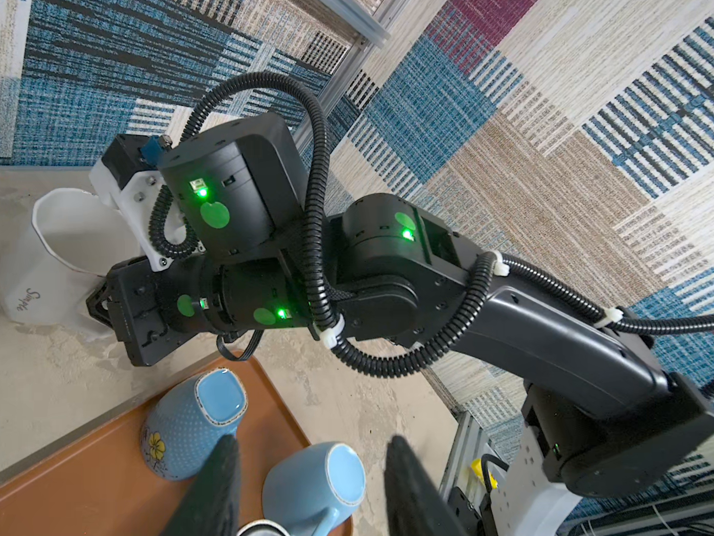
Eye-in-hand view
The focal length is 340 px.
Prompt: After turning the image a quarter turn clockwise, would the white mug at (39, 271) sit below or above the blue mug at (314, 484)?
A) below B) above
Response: B) above

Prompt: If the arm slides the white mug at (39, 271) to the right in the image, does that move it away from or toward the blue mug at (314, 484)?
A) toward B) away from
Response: A) toward

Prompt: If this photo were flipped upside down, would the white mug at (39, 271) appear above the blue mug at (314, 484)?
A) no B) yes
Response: A) no

